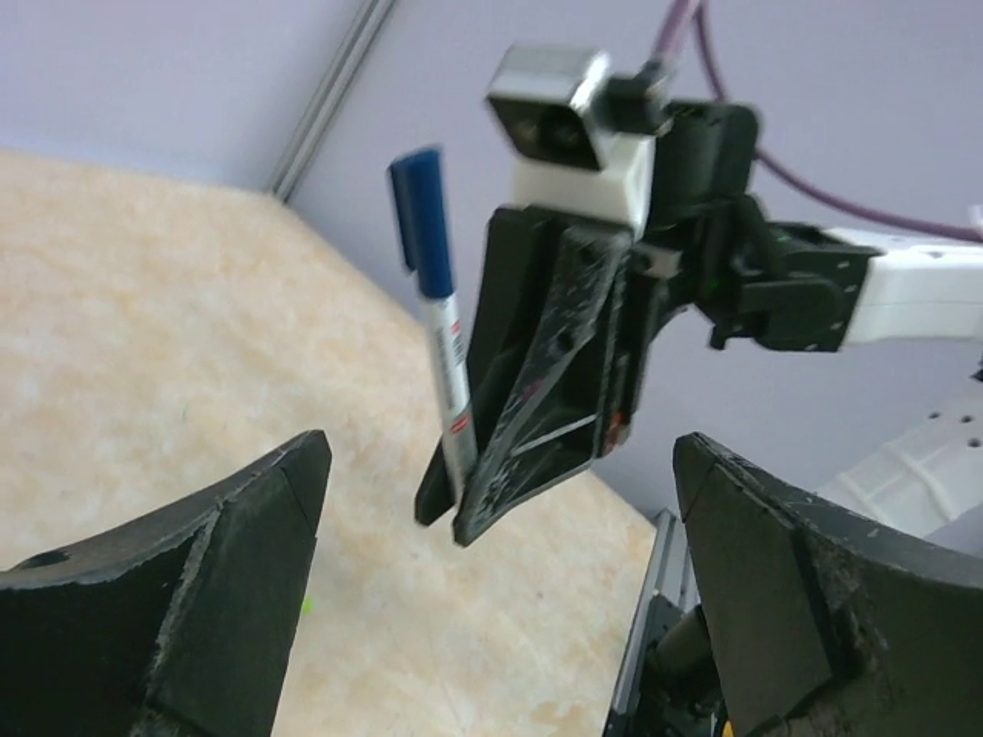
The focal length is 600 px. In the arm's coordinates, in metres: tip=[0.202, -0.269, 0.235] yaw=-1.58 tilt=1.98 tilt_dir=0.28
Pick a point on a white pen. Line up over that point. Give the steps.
White pen: at (449, 376)
Where the gripper would land: below the image
Gap right in the image ~ -0.016 m
Gap up in the image ~ 0.040 m
Image right, in the arm's axes = (cos(yaw), sin(yaw)) = (cos(-1.58), sin(-1.58)) = (-0.009, -1.000)
Image up, in the arm's axes = (-sin(yaw), cos(yaw)) = (1.000, -0.009)
Move = gap right * image right + gap up * image up = -0.016 * (-0.009, -1.000) + 0.040 * (1.000, -0.009) = (0.040, 0.016) m
New position = tip + move = (0.202, -0.269) + (0.040, 0.016) = (0.242, -0.253) m
Length of the move = sqrt(0.040**2 + 0.016**2) = 0.043 m
Lined up already (within 0.02 m)? 0.043 >= 0.02, so no
